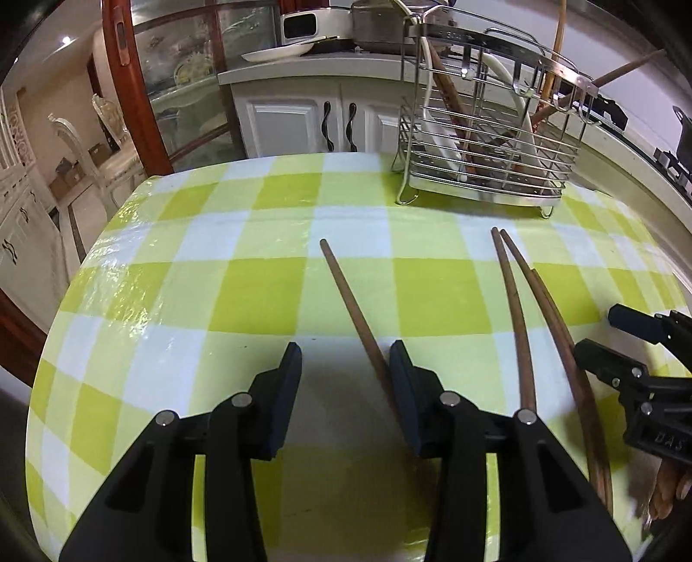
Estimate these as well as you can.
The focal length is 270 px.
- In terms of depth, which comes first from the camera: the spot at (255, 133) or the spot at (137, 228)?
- the spot at (137, 228)
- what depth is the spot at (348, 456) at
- 10.3 cm
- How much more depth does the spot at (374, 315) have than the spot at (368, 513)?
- 6.3 cm
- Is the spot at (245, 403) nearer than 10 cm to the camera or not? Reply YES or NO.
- YES
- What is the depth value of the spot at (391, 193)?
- 21.9 cm
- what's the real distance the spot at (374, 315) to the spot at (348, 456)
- 7.7 cm
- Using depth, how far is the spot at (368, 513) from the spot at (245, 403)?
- 7.6 cm
